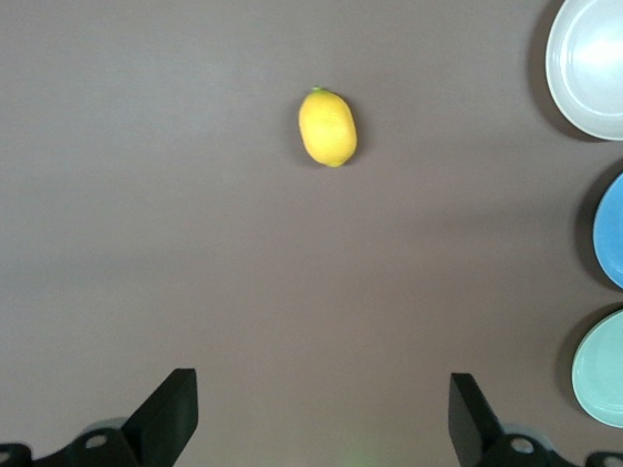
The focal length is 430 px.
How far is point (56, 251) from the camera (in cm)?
57.5
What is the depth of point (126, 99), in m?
0.522
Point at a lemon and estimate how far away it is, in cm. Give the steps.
Pixel: (326, 122)
Endpoints: (327, 91), (327, 165)
Size in pixels = 165 - 91 = 74 px
Physical size ≈ 8.3 cm
Distance = focal length · physical size / size in pixels = 430 · 8.3 / 74 = 48.2 cm
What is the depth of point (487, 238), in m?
0.568
